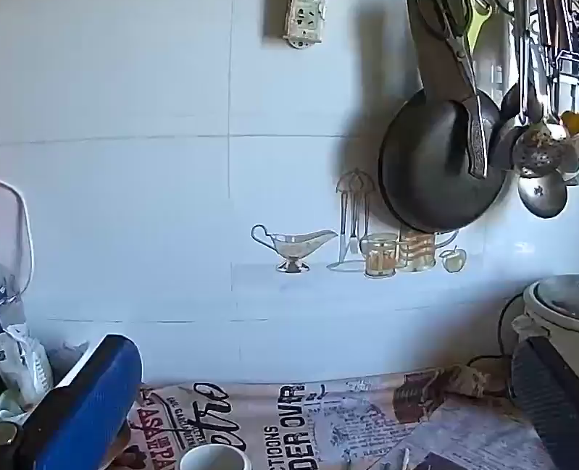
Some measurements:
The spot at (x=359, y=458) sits 24.3 in from the camera.
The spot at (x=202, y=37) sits 23.9 in from the camera.
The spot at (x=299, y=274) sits 28.1 in from the camera.
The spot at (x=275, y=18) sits 24.1 in from the camera.
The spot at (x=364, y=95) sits 25.9 in from the camera.
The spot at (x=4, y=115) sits 23.1 in from the camera.
